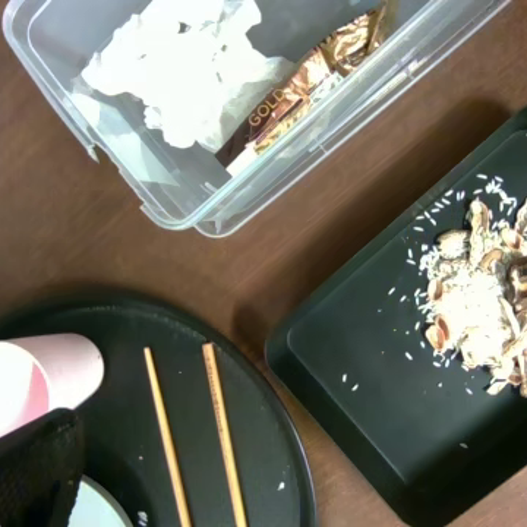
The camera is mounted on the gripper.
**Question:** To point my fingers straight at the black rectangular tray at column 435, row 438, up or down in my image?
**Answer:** Down.

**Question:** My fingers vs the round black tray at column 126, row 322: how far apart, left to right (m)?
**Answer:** 0.153 meters left.

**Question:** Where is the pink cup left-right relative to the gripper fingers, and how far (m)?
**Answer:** 0.208 meters left.

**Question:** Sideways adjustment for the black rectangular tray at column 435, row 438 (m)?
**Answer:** 0.099 meters right.

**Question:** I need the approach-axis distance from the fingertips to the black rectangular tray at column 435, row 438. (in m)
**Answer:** 0.207 meters.

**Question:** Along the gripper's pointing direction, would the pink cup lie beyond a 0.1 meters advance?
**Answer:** Yes.

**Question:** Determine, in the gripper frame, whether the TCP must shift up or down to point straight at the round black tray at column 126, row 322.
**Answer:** Down.

